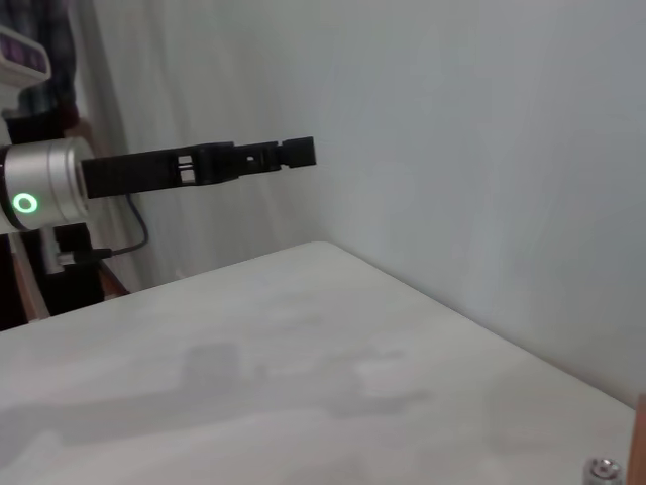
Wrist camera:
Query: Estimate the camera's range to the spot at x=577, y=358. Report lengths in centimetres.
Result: 54.7 centimetres.
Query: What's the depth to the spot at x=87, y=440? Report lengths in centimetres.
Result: 51.5 centimetres.
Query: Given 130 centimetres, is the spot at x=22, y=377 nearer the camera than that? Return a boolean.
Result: True
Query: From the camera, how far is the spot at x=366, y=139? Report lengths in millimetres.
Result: 731 millimetres.
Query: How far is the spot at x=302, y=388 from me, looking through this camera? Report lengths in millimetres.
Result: 560 millimetres.
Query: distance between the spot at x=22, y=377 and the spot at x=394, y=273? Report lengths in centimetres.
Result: 42.2 centimetres.
